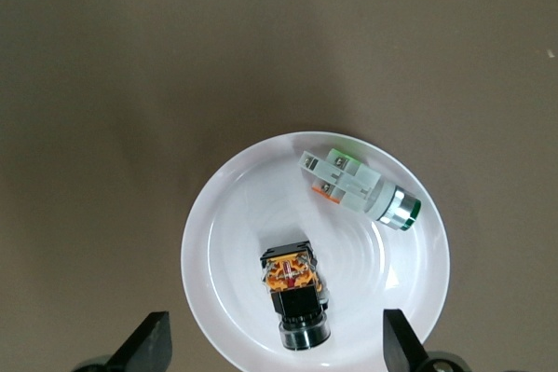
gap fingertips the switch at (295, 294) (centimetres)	7.4
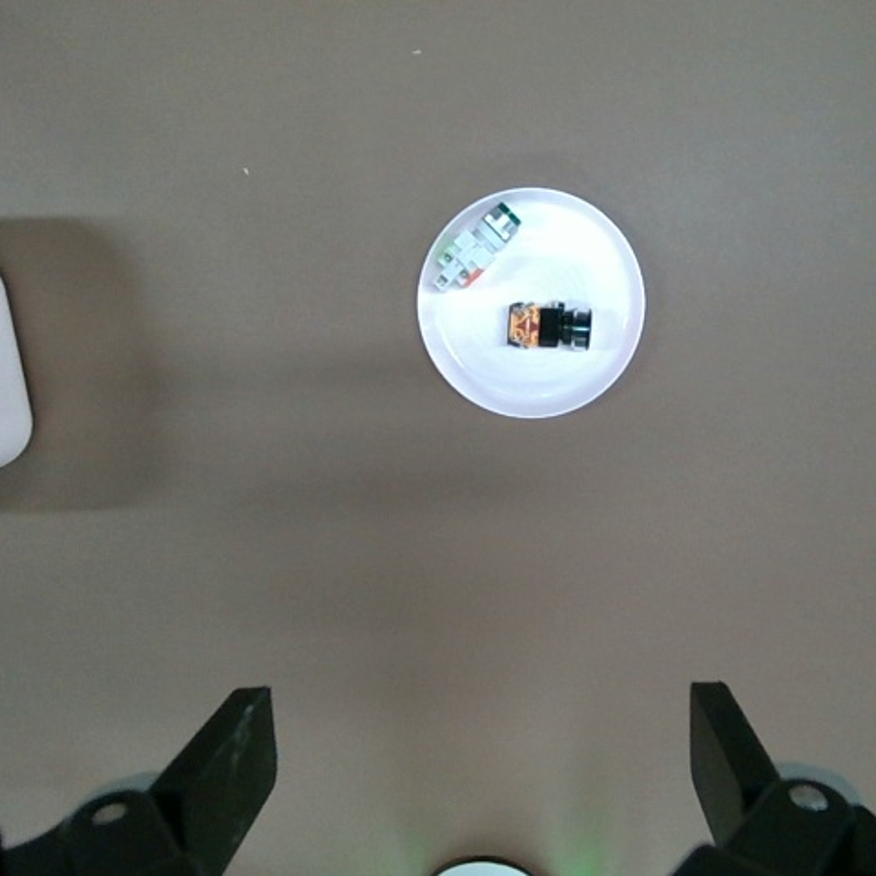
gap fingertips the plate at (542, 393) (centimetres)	45.0
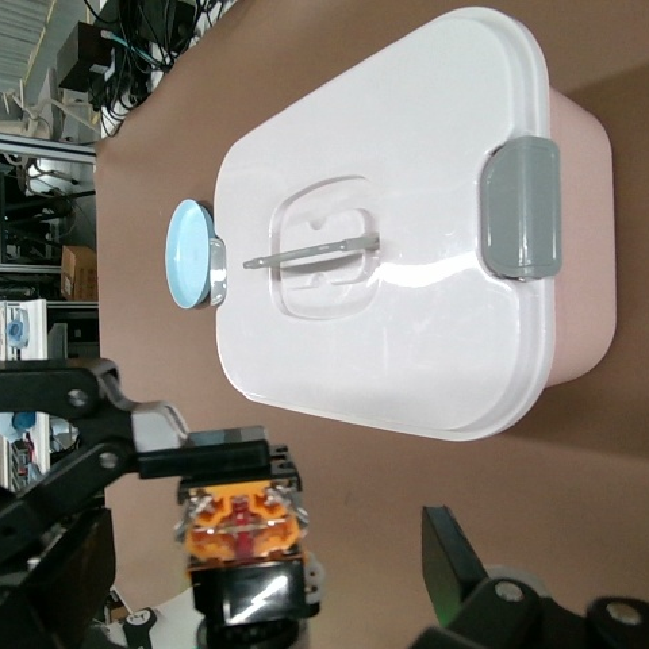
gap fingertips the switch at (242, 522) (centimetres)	2.4
